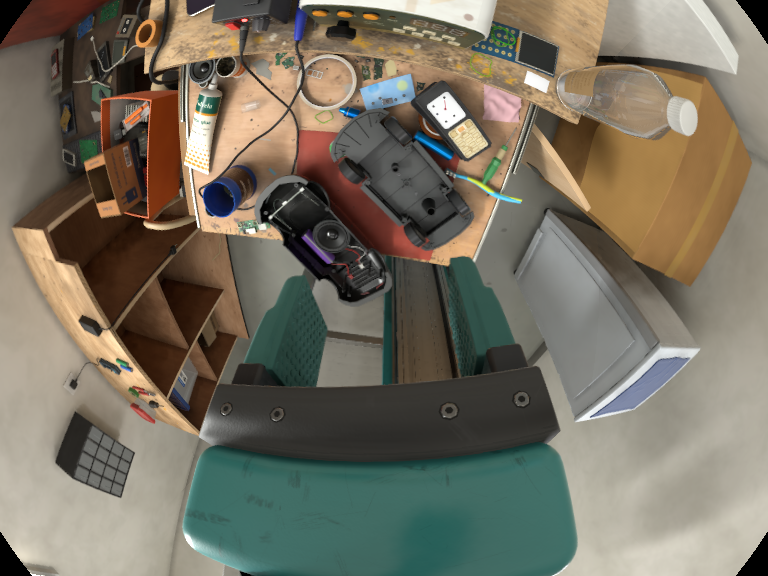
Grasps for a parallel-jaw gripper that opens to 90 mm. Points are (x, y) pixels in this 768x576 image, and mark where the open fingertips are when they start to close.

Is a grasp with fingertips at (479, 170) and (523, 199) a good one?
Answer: Yes

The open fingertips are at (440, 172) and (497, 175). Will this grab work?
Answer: No

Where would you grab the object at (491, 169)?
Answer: [[479, 196], [497, 176]]

